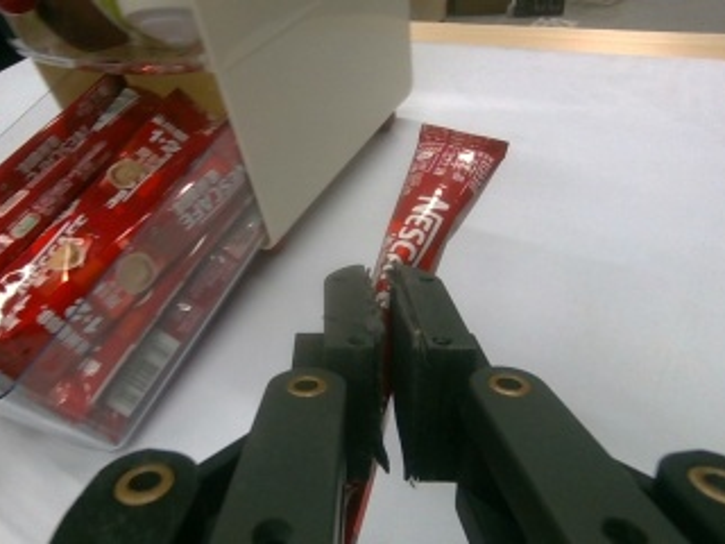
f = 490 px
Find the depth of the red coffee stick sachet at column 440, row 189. The depth of the red coffee stick sachet at column 440, row 189 is 137 mm.
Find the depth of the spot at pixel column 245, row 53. The depth of the spot at pixel column 245, row 53 is 178 mm.
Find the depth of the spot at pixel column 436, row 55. The depth of the spot at pixel column 436, row 55 is 391 mm.
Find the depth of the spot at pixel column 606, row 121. The depth of the spot at pixel column 606, row 121 is 301 mm.
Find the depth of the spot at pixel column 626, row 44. The depth of the spot at pixel column 626, row 44 is 370 mm.
